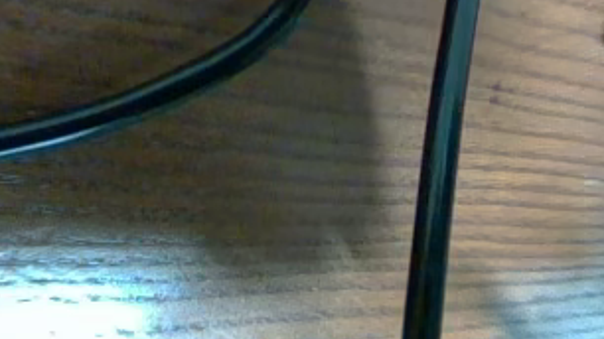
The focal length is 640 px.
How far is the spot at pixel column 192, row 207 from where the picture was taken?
9.9 cm
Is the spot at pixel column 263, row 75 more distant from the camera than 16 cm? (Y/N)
N
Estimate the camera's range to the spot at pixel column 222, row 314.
10.9 cm
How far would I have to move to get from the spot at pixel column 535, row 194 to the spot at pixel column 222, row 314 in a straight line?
6.8 cm
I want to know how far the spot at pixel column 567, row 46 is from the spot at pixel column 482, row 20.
2.2 cm
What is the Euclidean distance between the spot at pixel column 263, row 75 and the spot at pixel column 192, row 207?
2.2 cm
